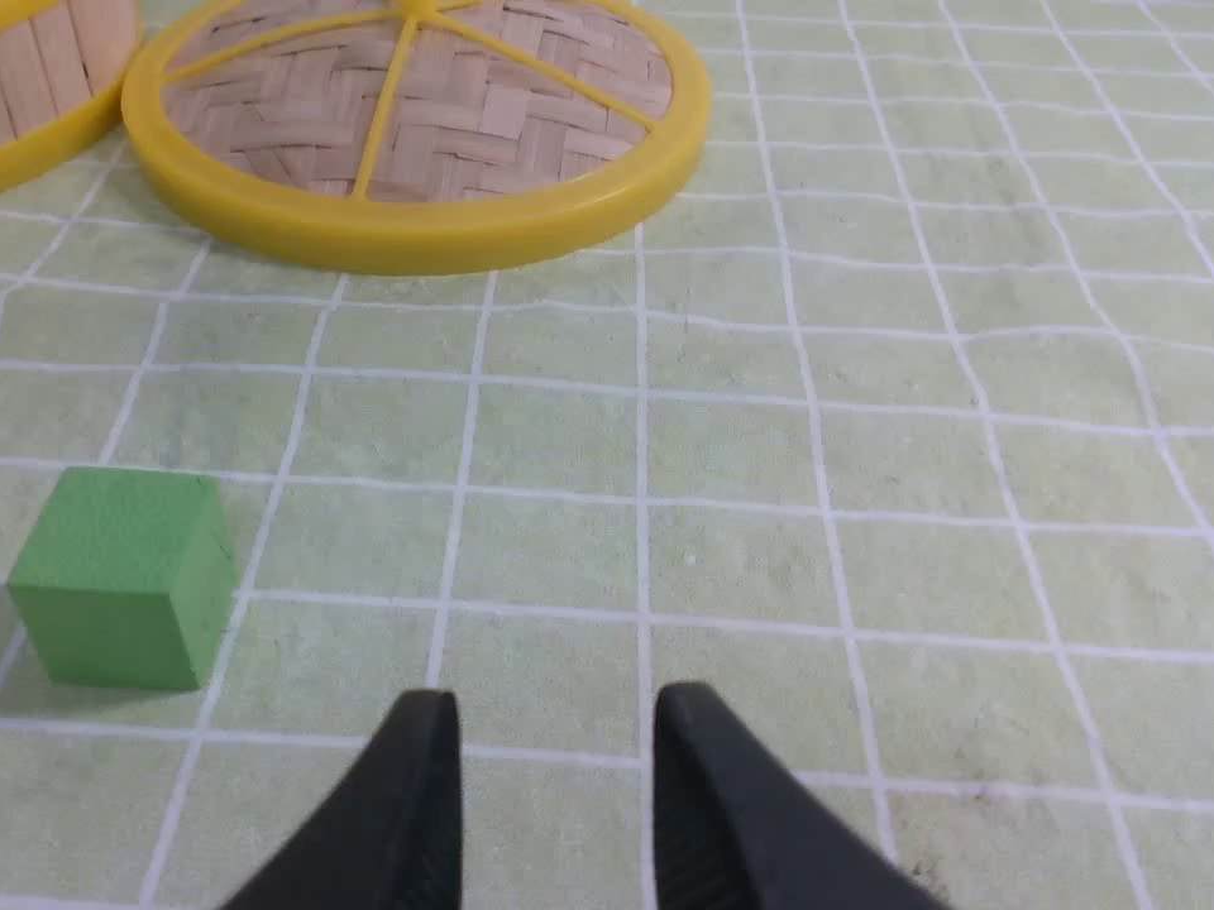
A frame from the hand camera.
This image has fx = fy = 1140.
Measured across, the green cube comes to 0.051 m.
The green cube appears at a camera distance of 0.234 m.
